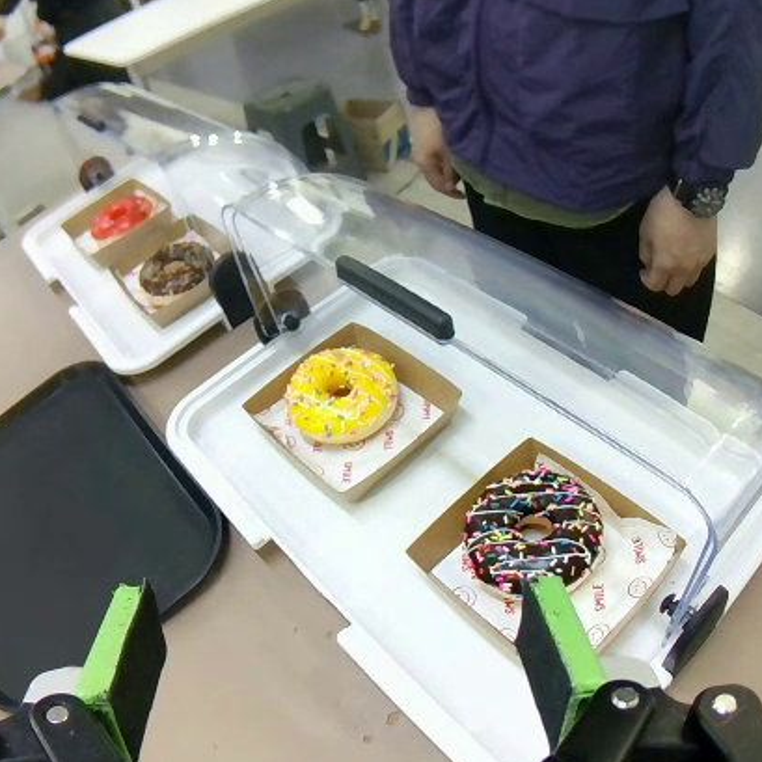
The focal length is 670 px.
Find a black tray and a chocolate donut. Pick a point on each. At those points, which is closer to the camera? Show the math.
Black tray: at (66, 503), depth ≈ 57.6 cm
Chocolate donut: at (544, 500), depth ≈ 43.7 cm
Comparison: 43.7 < 57.6
Closer: chocolate donut
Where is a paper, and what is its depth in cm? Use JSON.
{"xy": [341, 466], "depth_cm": 53.1}
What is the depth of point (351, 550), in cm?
48.5
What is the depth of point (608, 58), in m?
0.53
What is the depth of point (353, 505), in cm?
51.0
